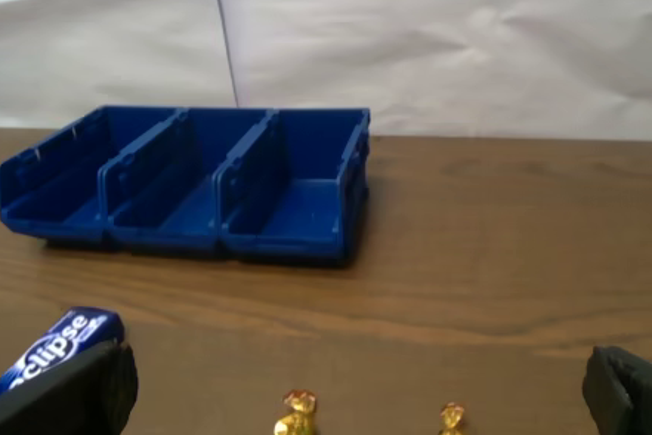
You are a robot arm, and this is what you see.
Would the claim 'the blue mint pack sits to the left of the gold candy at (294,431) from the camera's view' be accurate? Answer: Yes.
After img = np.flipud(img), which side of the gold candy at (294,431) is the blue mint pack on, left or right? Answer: Left.
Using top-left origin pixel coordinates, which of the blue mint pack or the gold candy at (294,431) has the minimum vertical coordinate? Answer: The blue mint pack.
